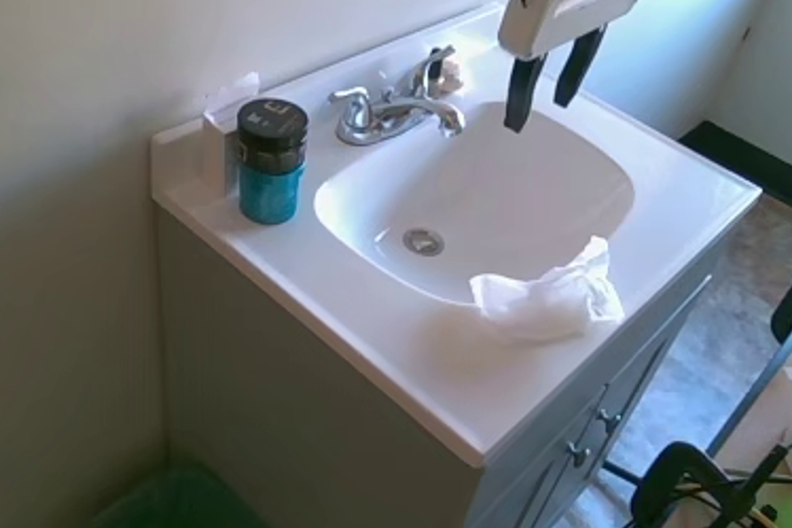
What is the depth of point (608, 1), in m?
0.791
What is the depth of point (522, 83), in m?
0.795
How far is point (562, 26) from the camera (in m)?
0.749
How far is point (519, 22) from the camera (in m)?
0.719
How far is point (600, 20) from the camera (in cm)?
80.0
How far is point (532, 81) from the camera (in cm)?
78.5
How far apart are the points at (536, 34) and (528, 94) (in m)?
0.083
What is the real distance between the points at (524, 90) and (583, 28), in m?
0.077
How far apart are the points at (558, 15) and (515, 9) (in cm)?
4.2
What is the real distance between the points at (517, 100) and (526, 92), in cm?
1.6
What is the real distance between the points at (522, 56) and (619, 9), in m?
0.154
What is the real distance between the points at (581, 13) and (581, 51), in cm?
8.9
